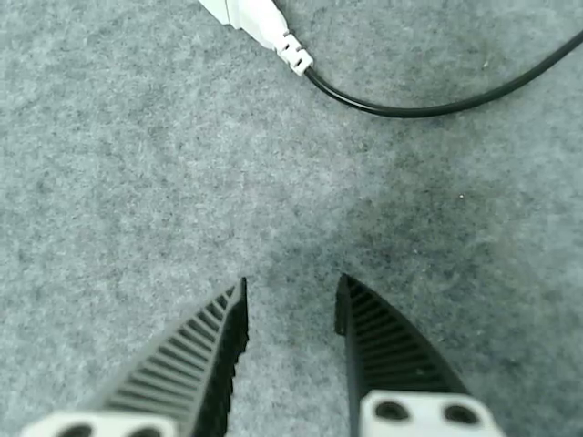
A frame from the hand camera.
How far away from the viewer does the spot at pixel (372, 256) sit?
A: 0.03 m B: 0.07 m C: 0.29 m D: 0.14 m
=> D
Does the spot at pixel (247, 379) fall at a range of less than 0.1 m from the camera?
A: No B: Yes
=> A
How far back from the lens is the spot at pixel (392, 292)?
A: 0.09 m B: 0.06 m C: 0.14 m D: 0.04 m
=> C
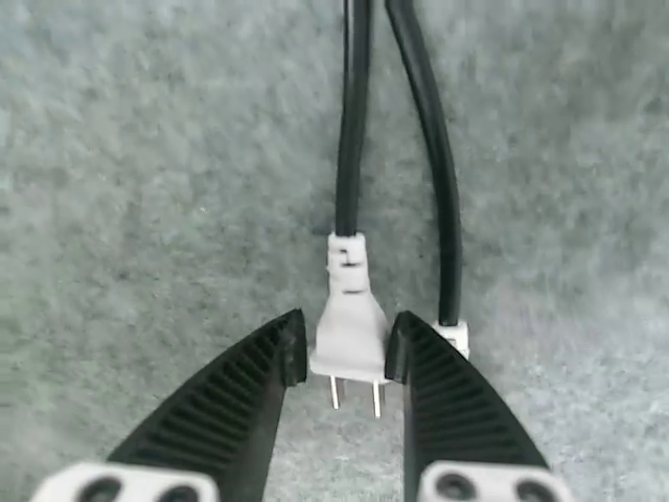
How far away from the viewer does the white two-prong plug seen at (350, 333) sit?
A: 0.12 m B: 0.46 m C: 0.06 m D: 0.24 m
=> A
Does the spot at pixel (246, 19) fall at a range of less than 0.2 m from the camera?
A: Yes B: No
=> A
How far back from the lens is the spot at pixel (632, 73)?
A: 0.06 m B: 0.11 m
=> B
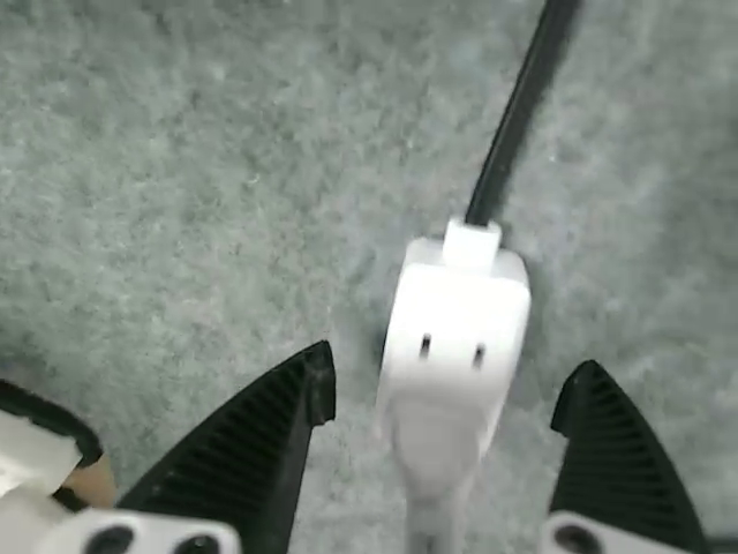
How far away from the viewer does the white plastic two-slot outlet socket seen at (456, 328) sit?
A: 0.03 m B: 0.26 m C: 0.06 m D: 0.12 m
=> D
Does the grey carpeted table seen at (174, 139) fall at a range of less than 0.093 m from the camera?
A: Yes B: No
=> B
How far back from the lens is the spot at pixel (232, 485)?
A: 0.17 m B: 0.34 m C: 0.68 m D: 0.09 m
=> D
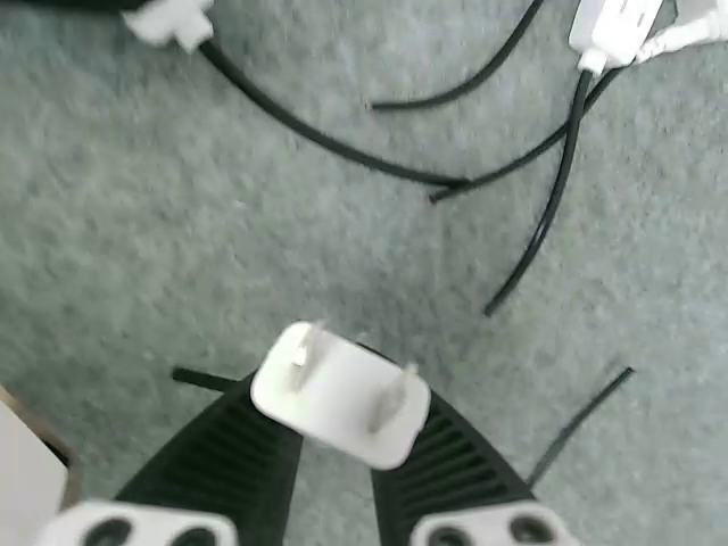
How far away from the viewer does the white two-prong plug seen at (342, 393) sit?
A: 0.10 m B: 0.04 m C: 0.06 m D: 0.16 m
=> A
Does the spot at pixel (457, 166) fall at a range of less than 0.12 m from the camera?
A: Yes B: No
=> B
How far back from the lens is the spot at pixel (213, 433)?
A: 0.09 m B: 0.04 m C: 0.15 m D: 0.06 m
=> A
